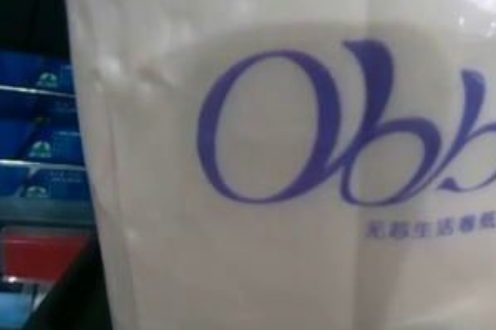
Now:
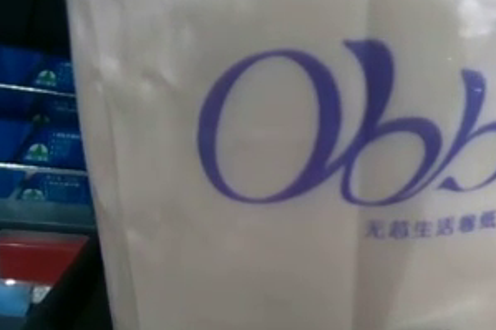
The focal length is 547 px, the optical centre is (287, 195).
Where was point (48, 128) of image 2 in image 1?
[50, 127]
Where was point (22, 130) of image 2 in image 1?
[25, 128]
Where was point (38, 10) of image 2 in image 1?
[37, 20]
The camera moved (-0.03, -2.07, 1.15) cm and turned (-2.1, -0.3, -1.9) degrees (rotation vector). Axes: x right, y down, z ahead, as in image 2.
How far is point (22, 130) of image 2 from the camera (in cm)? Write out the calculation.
In image 1: (25, 128)
Lens distortion: small
Corrected for the turn = (25, 128) rotated by (2.1, 0.3, 1.9) degrees = (30, 99)
Parallax in y = 99 - 130 = -31 px
Pixels from centre = 99 - 195 = -96 px
Depth = (focal length * move down - pixels from centre * move ahead) / parallax = (547 * (-2.07) - (-96) * 1.15) / (-31) = (-1132.29 - (-110.4)) / (-31) = -1021.89 / (-31) = 33.0 cm
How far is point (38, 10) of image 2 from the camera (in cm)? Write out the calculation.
In image 1: (37, 20)
Lens distortion: small
Corrected for the turn = (37, 20) rotated by (2.1, 0.3, 1.9) degrees = (44, -10)
Parallax in y = -10 - 10 = -20 px
Pixels from centre = -10 - 195 = -205 px
Depth = (focal length * move down - pixels from centre * move ahead) / parallax = (547 * (-2.07) - (-205) * 1.15) / (-20) = (-1132.29 - (-235.75)) / (-20) = -896.54 / (-20) = 44.8 cm
